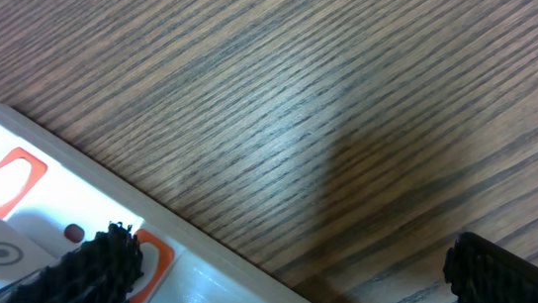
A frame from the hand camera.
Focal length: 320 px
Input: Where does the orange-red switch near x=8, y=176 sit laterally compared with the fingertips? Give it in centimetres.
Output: 9.7 cm left.
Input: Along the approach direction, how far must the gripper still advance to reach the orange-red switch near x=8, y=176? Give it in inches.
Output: Approximately 0.7 in.
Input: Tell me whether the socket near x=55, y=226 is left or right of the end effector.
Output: Left.
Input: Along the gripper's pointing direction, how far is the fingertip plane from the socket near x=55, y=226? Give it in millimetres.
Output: Approximately 7 mm.
